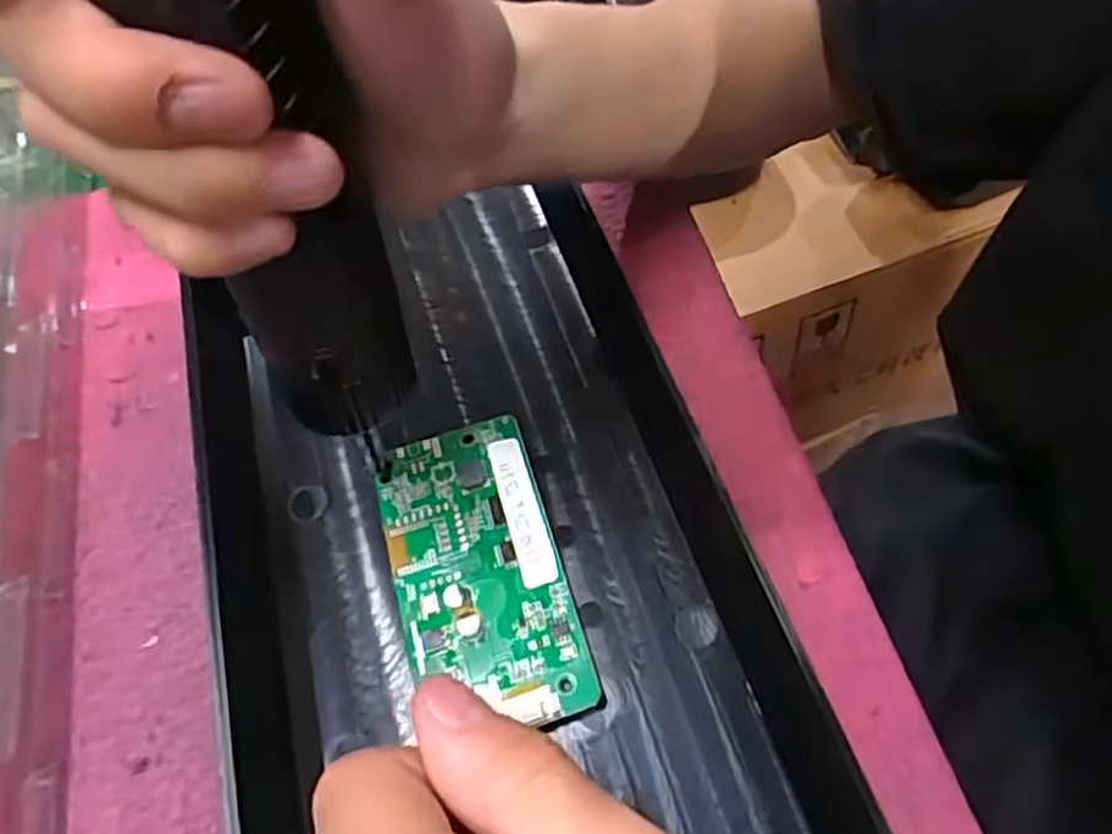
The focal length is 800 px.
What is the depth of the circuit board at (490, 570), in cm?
23.4
